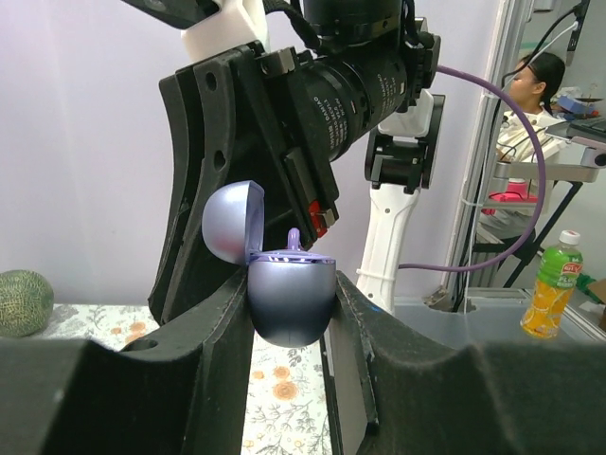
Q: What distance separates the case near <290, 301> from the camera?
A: ~102 mm
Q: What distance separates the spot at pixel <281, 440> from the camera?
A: ~509 mm
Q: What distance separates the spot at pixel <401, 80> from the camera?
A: ~242 mm
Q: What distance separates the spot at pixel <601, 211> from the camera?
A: ~2338 mm
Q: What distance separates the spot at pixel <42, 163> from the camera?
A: ~729 mm
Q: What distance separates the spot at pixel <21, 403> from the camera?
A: ~30 mm
